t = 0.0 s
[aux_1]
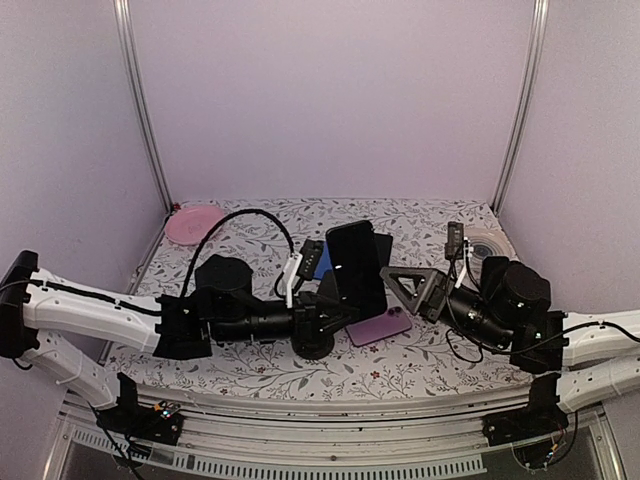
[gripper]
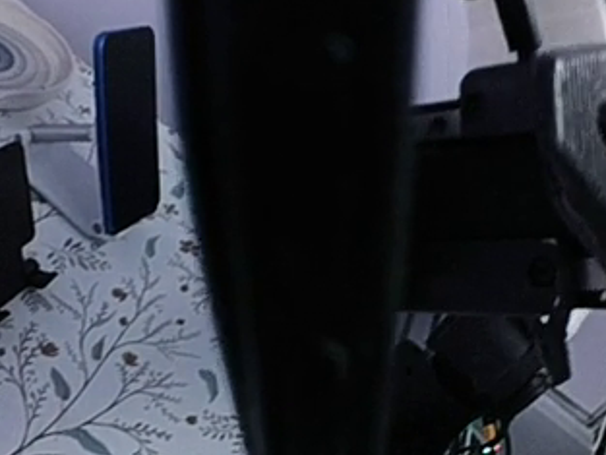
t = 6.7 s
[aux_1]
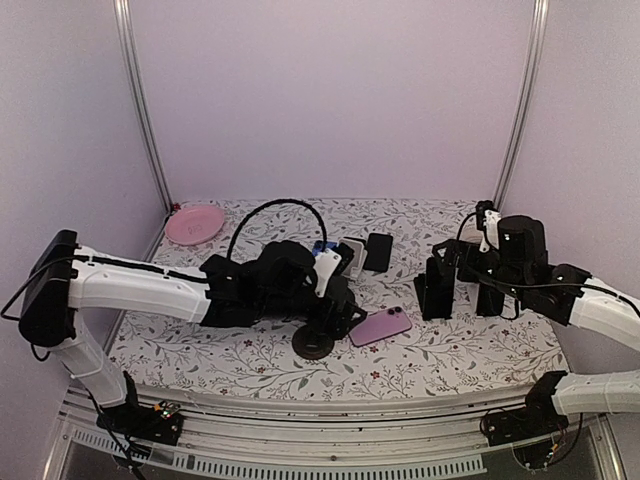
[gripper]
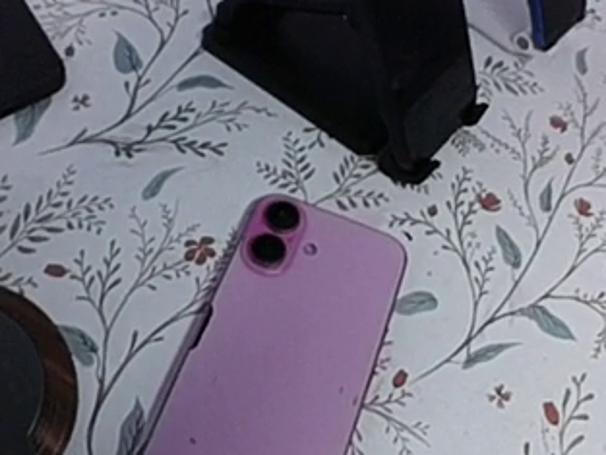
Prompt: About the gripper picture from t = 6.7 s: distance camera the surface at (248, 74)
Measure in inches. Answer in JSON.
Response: {"value_in": 13.1}

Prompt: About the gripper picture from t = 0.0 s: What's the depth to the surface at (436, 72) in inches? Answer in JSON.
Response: {"value_in": 23.7}

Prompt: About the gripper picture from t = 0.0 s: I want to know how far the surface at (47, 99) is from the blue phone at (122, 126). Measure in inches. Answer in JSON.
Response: {"value_in": 6.4}

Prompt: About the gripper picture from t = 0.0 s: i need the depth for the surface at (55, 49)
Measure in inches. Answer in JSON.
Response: {"value_in": 24.5}

